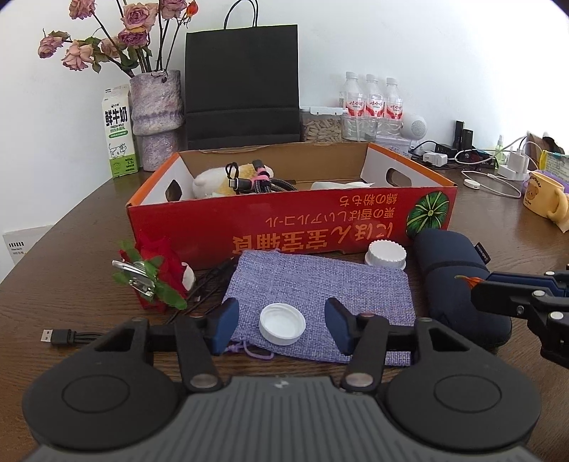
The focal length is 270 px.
So how far away from us is the spot at column 250, row 14 in this picture? That's 50.0 centimeters.
Is it the spot at column 416, row 329 or the spot at column 431, row 212 that's farther from the camera? I think the spot at column 431, row 212.
How far from the spot at column 105, row 228 is the spot at column 250, row 14? My estimate is 61.4 centimeters.
Please determine whether the spot at column 112, row 96 is closer to the camera than the spot at column 105, row 228. no
What's the distance from my viewpoint to the spot at column 492, row 144? The spot at column 492, row 144 sits about 74.7 centimeters away.
